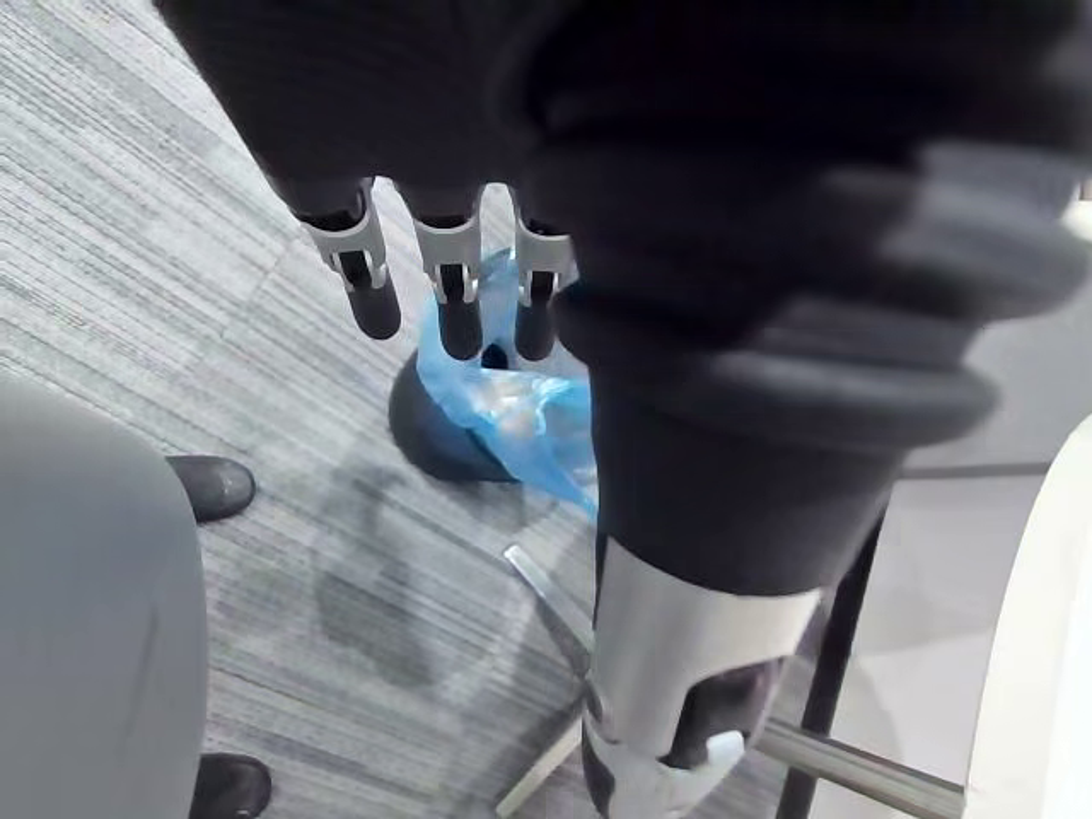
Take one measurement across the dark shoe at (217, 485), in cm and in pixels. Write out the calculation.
Real size ≈ 6.3 cm
Edges: (203, 455), (232, 514)
Apparent size = sqrt((232 - 203)^2 + (514 - 455)^2) = 66 px
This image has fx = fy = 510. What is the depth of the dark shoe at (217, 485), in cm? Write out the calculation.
Depth = focal length * real size / apparent size = 510 * 6.3 / 66 = 48.7 cm
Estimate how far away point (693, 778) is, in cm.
9.1
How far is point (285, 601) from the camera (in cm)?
54.0
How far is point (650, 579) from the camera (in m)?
0.07
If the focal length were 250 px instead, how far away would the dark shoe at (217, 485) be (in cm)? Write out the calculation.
Depth = focal length * real size / apparent size = 250 * 6.3 / 66 = 23.9 cm
